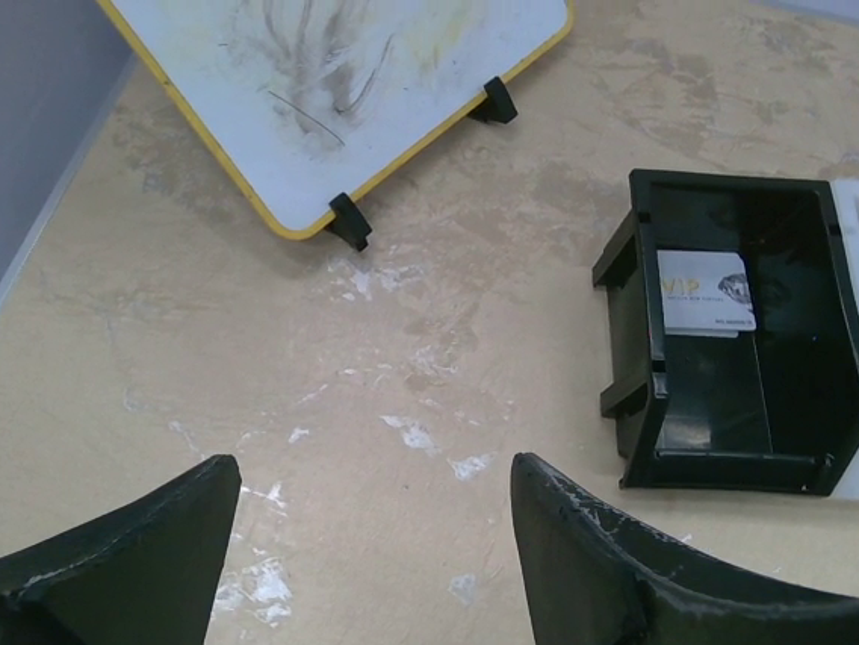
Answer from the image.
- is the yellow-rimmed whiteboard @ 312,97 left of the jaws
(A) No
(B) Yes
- (B) Yes
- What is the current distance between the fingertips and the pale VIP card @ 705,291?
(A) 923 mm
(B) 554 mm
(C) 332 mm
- (C) 332 mm
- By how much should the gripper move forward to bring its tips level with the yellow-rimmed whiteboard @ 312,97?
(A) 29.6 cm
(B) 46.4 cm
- (A) 29.6 cm
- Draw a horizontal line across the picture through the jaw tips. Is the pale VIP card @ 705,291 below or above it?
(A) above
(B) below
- (A) above
